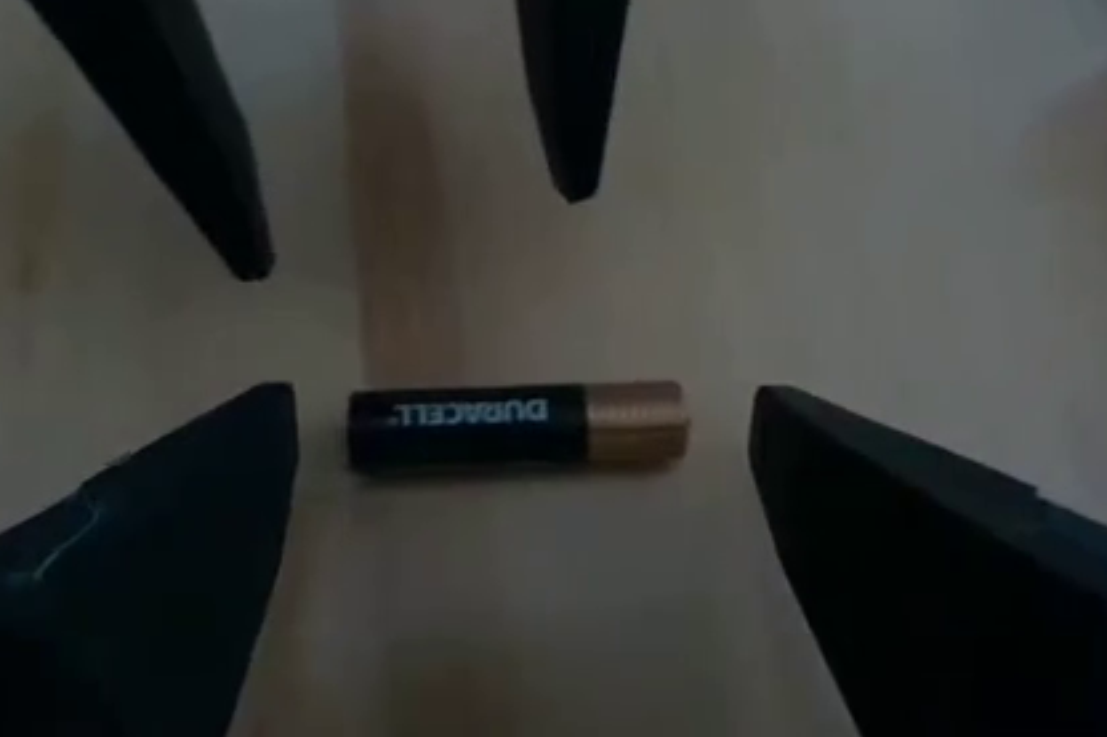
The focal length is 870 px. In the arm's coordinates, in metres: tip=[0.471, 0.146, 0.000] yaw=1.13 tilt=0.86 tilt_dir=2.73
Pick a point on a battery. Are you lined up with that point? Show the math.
Battery: at (562, 424)
Spot straight below the gripper: (519, 423)
Error right in the image ≈ 0.005 m
Error up in the image ≈ 0.000 m
Image right, in the arm's axes = (cos(yaw), sin(yaw)) = (cos(1.13), sin(1.13)) = (0.427, 0.904)
Image up, in the arm's axes = (-sin(yaw), cos(yaw)) = (-0.904, 0.427)
Move = error right × image right + error up × image up = 0.005 × (0.427, 0.904) + 0.000 × (-0.904, 0.427) = (0.002, 0.005) m
New position = tip + move = (0.471, 0.146) + (0.002, 0.005) = (0.473, 0.151) m
Length of the move = √(0.002² + 0.005²) = 0.005 m
Lined up (within 0.02 m)? 0.005 < 0.02, so yes
